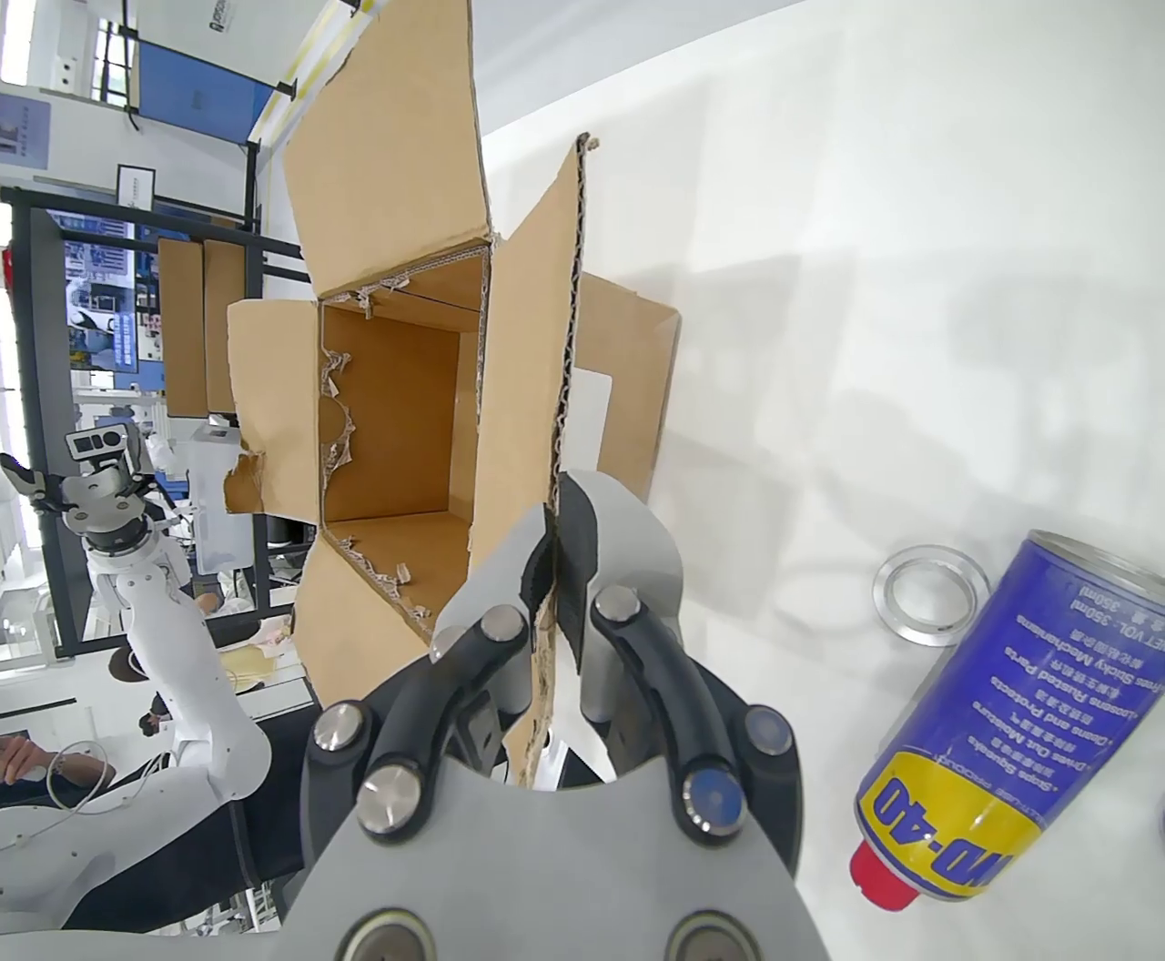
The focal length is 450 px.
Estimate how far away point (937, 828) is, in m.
0.175
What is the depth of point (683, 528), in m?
0.329
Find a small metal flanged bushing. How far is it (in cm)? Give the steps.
Location: (944, 632)
Edge pixels: (900, 636), (954, 550)
Size in the image = sqrt((954 - 900)^2 + (636 - 550)^2) = 102 px
Actual size ≈ 5.3 cm
Depth = focal length * actual size / size in the image = 450 * 5.3 / 102 = 23.4 cm
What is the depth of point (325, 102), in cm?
28.3
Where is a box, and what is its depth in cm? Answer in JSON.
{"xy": [402, 409], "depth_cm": 49.1}
